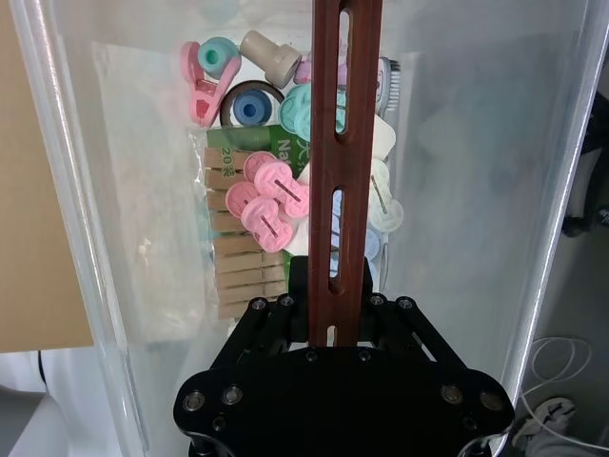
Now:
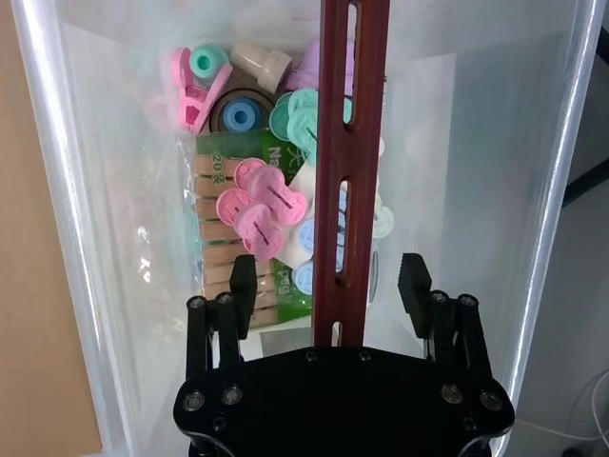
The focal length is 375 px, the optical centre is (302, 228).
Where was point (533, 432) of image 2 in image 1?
hidden
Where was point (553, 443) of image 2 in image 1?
hidden
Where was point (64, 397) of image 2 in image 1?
[81, 298]
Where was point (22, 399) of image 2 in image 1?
[47, 297]
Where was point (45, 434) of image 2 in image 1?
[62, 329]
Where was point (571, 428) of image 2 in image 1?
hidden
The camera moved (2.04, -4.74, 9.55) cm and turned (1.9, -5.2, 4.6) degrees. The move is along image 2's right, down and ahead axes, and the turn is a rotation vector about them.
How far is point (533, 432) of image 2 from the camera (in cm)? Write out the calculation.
Same point in image 1: hidden, so can't triangulate
Depth by eye ≈ 124.5 cm
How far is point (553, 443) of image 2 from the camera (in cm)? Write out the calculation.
Same point in image 1: hidden, so can't triangulate
Depth by eye ≈ 127.4 cm
